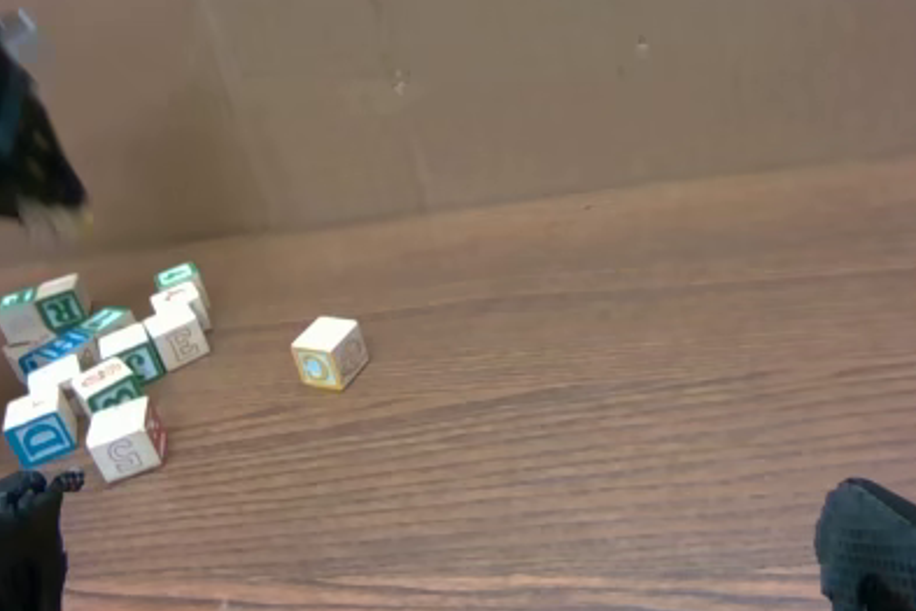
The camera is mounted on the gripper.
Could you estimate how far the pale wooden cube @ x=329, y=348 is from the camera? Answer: 43.3 cm
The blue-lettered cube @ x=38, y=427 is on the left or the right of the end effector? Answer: left
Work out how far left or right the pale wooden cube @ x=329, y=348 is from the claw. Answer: left 7.6 cm
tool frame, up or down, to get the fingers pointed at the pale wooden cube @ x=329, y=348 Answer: down
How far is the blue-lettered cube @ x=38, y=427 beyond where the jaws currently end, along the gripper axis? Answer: 27.2 cm
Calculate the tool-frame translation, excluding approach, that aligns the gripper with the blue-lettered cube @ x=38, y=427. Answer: left 24.3 cm; down 20.6 cm
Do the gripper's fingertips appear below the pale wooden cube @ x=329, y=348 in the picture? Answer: yes
